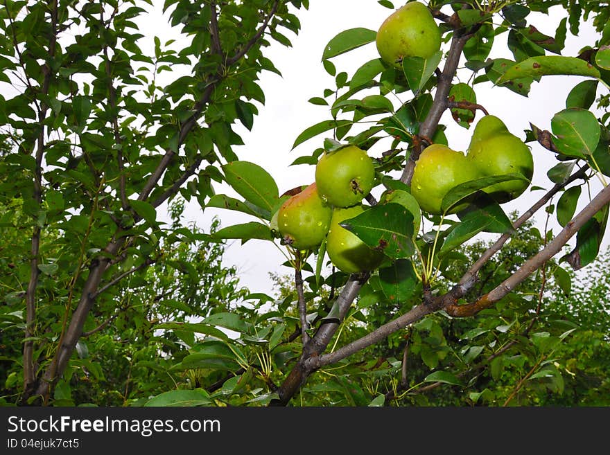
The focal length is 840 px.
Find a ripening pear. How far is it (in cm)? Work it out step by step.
Position in the image: (500, 158)
Endpoints: (482, 118), (518, 195)
Size in the image = √((518 − 482)² + (195 − 118)²) = 85 px
Physical size ≈ 8.0 cm
Distance from the camera = focal length × physical size / size in the image = 840 × 8.0 / 85 = 79.1 cm
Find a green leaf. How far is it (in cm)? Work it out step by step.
Position in the image: (549, 68)
Endpoints: (496, 82), (593, 66)
Size in the image = √((593 − 496)² + (82 − 66)²) = 98 px
Physical size ≈ 8.6 cm
Distance from the camera = focal length × physical size / size in the image = 840 × 8.6 / 98 = 73.7 cm
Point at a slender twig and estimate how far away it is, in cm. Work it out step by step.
Position in the image: (301, 298)
Endpoints: (297, 251), (305, 344)
Size in the image = √((305 − 297)² + (344 − 251)²) = 93 px
Physical size ≈ 9.7 cm
Distance from the camera = focal length × physical size / size in the image = 840 × 9.7 / 93 = 87.6 cm
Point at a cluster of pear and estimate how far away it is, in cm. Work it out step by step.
Position in the image: (333, 210)
Endpoints: (333, 263), (342, 147)
Size in the image = √((342 − 333)² + (263 − 147)²) = 116 px
Physical size ≈ 11.1 cm
Distance from the camera = focal length × physical size / size in the image = 840 × 11.1 / 116 = 80.4 cm
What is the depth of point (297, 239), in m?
0.827
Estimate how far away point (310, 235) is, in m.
0.823
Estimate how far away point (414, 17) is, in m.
0.828
